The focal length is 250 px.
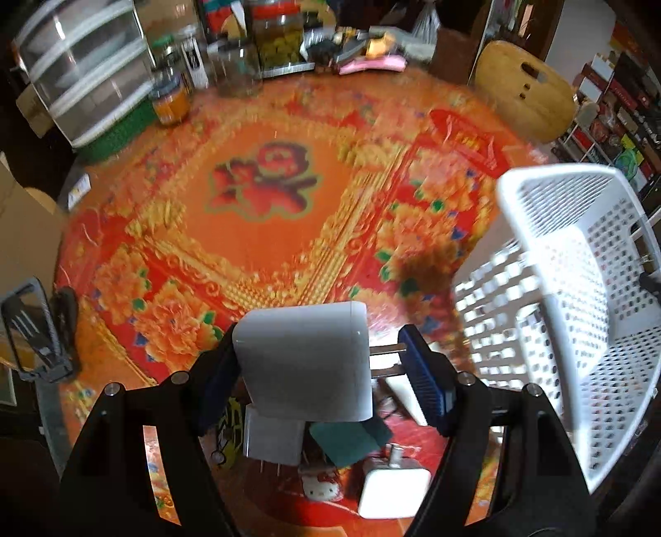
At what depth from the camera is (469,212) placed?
250 mm

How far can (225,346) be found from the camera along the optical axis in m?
0.091

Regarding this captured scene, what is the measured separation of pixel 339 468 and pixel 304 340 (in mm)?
121

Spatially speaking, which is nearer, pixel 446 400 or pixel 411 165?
pixel 446 400

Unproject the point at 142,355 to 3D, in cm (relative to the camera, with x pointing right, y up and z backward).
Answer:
(-17.9, -9.3, -19.2)

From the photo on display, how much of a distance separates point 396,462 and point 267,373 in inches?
5.13

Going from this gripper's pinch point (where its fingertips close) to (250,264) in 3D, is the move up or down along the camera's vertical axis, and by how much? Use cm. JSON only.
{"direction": "up", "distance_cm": 3.2}

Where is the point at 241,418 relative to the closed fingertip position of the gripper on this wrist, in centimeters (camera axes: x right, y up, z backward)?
(-5.9, -7.8, -2.0)

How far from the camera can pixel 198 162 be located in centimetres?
29.3

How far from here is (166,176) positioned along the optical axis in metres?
0.287

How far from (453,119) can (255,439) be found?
18.81 inches

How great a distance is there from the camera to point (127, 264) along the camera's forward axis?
0.233m

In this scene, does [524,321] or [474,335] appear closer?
[524,321]

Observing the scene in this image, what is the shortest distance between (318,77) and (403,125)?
20.2 centimetres

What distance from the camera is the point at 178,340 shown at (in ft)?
0.657

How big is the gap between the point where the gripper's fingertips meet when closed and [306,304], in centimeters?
8.5

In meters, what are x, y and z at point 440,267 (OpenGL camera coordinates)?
(0.111, -0.006, -0.225)

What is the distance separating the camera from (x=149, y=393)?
2.41 inches

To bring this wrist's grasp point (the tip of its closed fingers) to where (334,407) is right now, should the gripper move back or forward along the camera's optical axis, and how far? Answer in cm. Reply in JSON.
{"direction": "back", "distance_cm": 4.0}

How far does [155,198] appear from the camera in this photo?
27.1cm

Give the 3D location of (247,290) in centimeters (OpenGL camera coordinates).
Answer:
(-6.8, -2.7, -22.0)

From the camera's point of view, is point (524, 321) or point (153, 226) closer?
point (524, 321)

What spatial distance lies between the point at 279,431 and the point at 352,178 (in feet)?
0.821

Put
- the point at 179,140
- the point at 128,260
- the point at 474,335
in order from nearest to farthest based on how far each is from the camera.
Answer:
the point at 474,335, the point at 128,260, the point at 179,140

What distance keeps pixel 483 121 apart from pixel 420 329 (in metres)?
0.386

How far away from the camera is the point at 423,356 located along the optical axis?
3.30 inches

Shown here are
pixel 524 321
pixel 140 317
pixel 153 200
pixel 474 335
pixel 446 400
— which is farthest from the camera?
pixel 153 200
